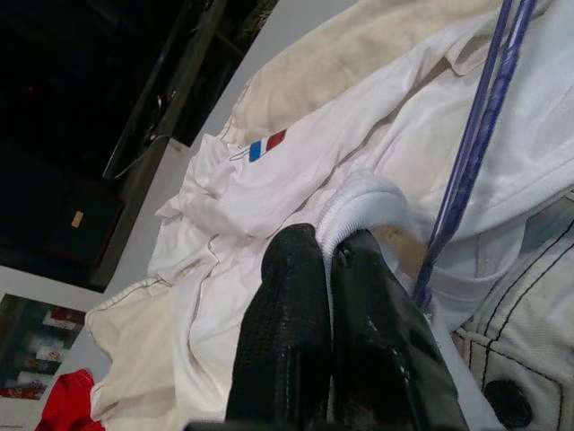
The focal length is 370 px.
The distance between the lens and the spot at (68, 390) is 21.5 inches.
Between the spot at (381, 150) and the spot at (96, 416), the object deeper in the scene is the spot at (96, 416).
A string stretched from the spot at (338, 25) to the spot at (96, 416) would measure 18.4 inches.
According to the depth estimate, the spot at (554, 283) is 5.5 inches from the camera.
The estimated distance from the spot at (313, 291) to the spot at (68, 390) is 25.0 inches.
